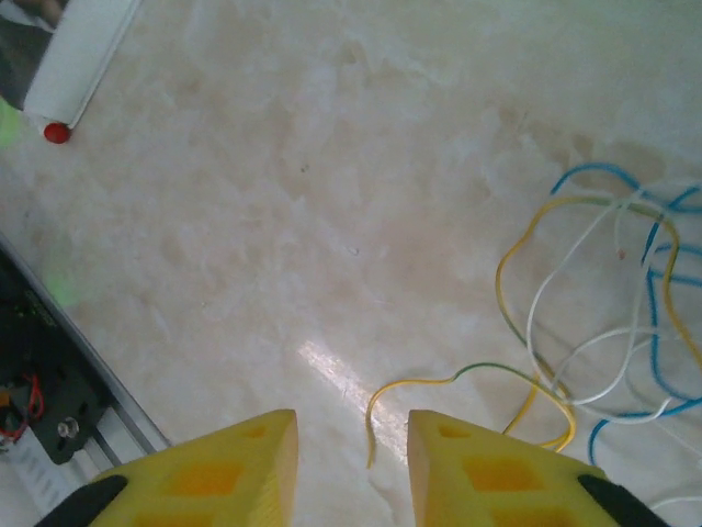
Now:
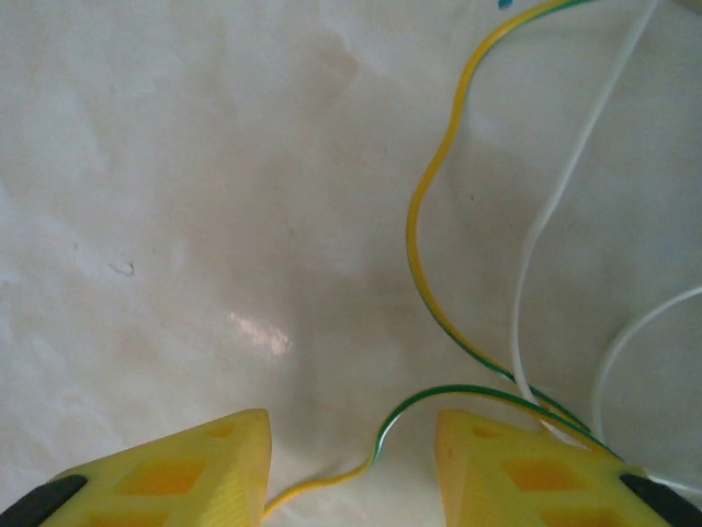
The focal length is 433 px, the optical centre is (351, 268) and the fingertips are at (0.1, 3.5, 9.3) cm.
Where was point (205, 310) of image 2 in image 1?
[387, 279]
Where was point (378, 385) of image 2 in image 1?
[462, 333]
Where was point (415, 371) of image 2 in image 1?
[481, 329]
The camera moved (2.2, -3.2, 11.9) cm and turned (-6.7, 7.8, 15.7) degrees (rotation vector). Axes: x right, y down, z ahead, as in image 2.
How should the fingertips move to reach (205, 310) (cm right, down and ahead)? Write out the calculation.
In image 1: (387, 279)
Lens distortion: small
Corrected for the turn = (387, 279) rotated by (6.7, -7.8, -15.7) degrees = (323, 227)
Disparity in x = 323 - 205 = 118 px
Pixels from centre = 323 - 351 = -28 px
Depth = (focal length * move right - pixels from centre * move ahead) / disparity = (433 * 2.2 - (-28) * 11.9) / 118 = (952.6 - (-333.2)) / 118 = 1285.8 / 118 = 10.9 cm
Right of the camera = (x - centre x) * depth / focal length = (205 - 351) * 10.9 / 433 = -3.7 cm
Down from the camera = (y - centre y) * depth / focal length = (310 - 268) * 10.9 / 433 = 1.1 cm
From the fingertips = (right, down, depth) - fingertips = (-3.7, 1.1, 10.9) - (0.1, 3.5, 9.3) = (-3.8, -2.4, 1.6) cm
Is that point where the fingertips would close? no
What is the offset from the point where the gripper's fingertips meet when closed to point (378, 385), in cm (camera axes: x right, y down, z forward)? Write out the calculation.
In image 1: (462, 333)
Lens distortion: small
Corrected for the turn = (462, 333) rotated by (6.7, -7.8, -15.7) degrees = (407, 258)
Disparity in y = 258 - 385 = -127 px
Pixels from centre = 258 - 268 = -10 px
Depth = (focal length * move down - pixels from centre * move ahead) / disparity = (433 * (-3.2) - (-10) * 11.9) / (-127) = (-1385.6 - (-119)) / (-127) = -1266.6 / (-127) = 10.0 cm
Right of the camera = (x - centre x) * depth / focal length = (378 - 351) * 10.0 / 433 = 0.6 cm
Down from the camera = (y - centre y) * depth / focal length = (385 - 268) * 10.0 / 433 = 2.7 cm
From the fingertips = (right, down, depth) - fingertips = (0.6, 2.7, 10.0) - (0.1, 3.5, 9.3) = (0.5, -0.8, 0.7) cm
Is that point where the fingertips would close? maybe
